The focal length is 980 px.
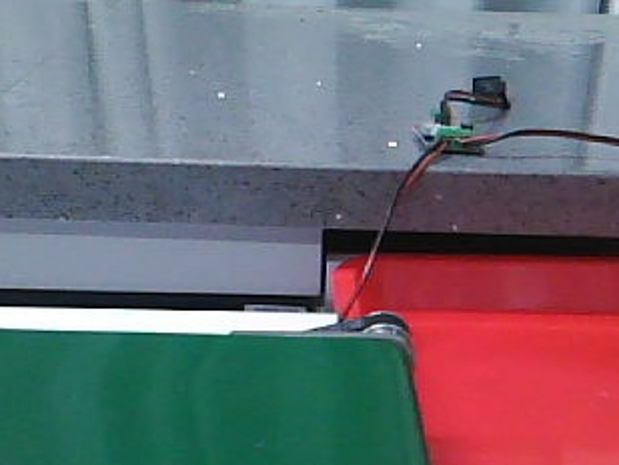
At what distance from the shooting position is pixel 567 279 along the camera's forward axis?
59.3cm

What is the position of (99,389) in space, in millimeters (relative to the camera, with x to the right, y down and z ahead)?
(-80, 60, 373)

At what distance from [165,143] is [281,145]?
7.0cm

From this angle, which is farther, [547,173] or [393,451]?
[547,173]

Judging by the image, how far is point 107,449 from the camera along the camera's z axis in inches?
13.27

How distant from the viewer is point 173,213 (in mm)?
572

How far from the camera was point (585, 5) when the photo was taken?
1228 millimetres

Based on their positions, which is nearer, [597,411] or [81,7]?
[597,411]

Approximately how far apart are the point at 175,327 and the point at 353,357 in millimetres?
203

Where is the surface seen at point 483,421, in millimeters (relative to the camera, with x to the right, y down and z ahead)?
(87, 94, 485)

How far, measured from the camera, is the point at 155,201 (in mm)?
569

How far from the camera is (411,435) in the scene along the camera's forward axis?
351mm

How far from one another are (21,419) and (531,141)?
383 mm

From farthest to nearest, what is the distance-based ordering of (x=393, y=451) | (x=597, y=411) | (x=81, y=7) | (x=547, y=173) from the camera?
(x=81, y=7)
(x=547, y=173)
(x=597, y=411)
(x=393, y=451)

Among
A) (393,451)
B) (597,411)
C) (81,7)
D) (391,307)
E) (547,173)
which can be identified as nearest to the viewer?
(393,451)

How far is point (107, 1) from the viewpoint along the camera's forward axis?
112.7 centimetres

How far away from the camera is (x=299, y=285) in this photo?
0.605m

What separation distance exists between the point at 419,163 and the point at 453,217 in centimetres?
3.8

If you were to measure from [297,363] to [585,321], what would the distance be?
0.859 feet

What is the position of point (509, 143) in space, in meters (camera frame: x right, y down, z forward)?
(0.124, -0.055, 0.614)

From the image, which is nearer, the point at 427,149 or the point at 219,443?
the point at 219,443

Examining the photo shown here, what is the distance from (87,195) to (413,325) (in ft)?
0.671

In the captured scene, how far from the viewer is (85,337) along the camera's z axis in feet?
1.352
